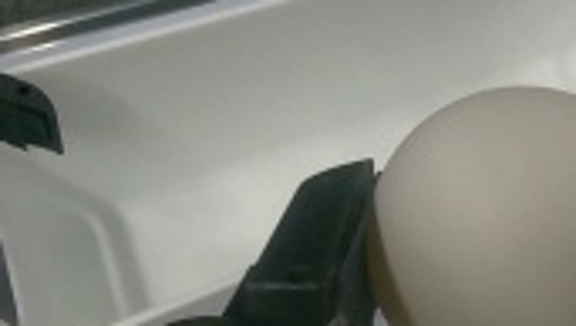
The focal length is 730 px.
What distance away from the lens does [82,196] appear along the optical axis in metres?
0.31

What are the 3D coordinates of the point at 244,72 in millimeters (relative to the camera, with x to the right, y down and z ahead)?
(-15, -34, 282)

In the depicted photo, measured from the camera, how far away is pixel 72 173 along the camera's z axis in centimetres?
29.9

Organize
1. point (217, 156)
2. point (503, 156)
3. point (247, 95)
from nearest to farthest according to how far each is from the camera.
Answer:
point (503, 156), point (247, 95), point (217, 156)

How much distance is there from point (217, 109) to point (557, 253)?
0.23m

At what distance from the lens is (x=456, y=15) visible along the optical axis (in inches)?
11.68

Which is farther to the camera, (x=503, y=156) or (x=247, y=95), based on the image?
(x=247, y=95)

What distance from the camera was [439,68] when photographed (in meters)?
0.33

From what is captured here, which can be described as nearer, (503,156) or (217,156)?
(503,156)

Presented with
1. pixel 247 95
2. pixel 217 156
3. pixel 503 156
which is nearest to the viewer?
pixel 503 156

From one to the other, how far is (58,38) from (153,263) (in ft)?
3.20

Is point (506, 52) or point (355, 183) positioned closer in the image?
point (355, 183)

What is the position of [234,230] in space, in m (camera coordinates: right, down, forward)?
(-0.021, 0.029, 0.323)

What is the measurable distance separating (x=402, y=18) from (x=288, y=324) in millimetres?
229

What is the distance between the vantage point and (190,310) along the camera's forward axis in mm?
208

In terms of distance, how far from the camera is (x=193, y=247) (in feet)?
1.05

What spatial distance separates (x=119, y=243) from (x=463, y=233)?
0.26 meters

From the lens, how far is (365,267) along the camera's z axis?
0.295ft

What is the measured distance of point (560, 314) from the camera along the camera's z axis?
75 mm

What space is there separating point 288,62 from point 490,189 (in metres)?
0.21

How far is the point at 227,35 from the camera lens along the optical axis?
0.861ft

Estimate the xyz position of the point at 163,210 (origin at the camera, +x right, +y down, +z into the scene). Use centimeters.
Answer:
(-5.0, 2.0, 32.7)

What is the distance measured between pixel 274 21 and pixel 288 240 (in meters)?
0.19
